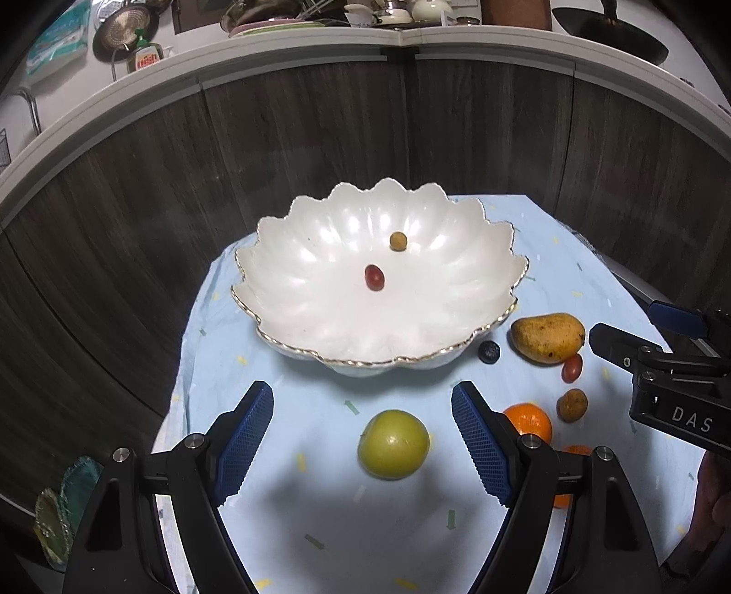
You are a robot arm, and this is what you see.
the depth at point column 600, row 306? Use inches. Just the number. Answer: 10
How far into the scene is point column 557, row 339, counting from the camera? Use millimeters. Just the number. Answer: 199
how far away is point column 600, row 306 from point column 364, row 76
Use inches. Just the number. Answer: 23
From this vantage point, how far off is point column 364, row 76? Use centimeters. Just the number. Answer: 45
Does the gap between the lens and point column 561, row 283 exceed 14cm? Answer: Yes.
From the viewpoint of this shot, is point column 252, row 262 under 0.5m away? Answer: Yes.
